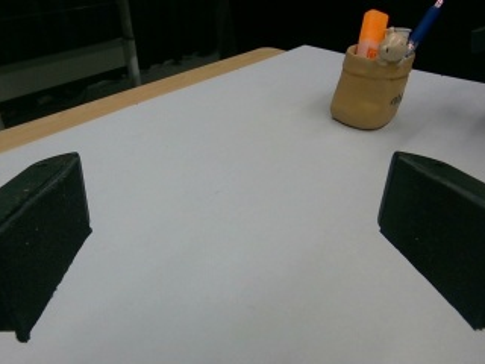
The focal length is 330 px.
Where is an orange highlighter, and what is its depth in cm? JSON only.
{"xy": [376, 18], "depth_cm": 37.2}
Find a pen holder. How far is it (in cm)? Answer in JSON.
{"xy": [372, 82], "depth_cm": 35.0}
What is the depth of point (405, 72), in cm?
34.8
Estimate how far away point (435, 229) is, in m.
0.08
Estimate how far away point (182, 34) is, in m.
2.50
